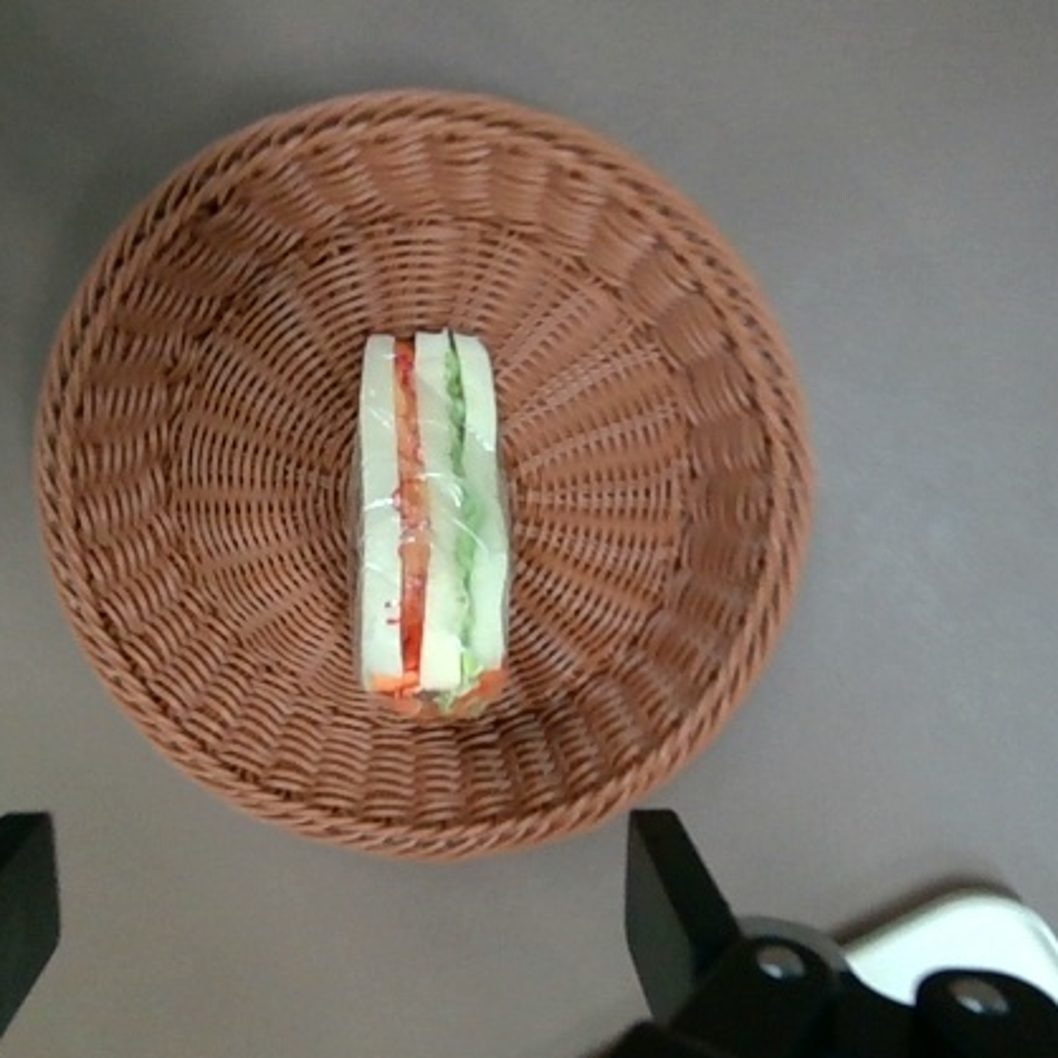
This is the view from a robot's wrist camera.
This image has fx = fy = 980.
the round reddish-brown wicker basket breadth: 11 inches
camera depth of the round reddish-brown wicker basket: 16 inches
